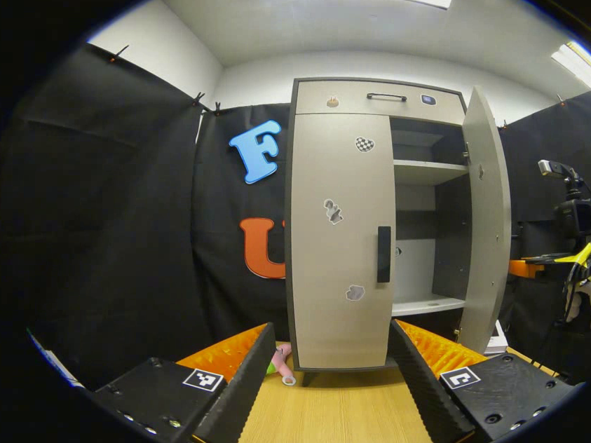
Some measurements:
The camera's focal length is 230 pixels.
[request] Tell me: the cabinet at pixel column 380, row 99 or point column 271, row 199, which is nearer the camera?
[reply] the cabinet at pixel column 380, row 99
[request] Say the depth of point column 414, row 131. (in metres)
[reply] 0.562 m
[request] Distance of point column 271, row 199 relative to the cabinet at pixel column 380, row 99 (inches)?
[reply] 26.0 in
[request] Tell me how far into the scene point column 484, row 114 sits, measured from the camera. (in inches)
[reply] 11.5 in
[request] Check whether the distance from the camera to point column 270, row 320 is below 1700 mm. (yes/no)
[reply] yes
